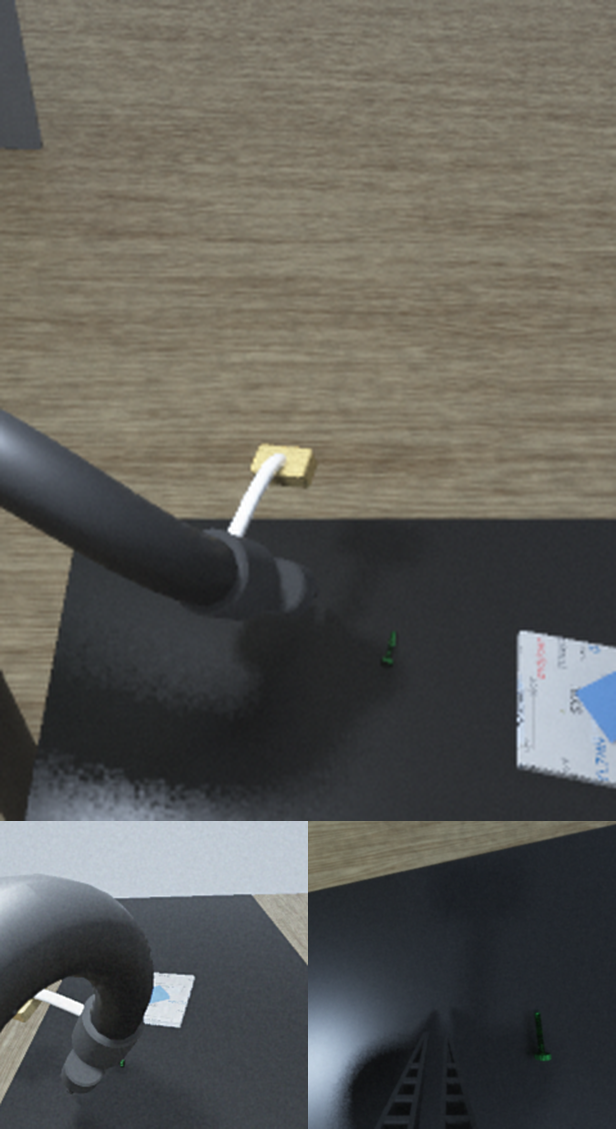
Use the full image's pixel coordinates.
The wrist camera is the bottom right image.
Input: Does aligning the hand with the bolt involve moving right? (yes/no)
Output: yes
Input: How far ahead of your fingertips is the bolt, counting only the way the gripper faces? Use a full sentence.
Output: To be level with the bolt, the gripper must still advance 39 mm.
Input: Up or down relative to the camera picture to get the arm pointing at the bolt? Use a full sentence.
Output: In image space, the end effector points at the bolt after moving down.
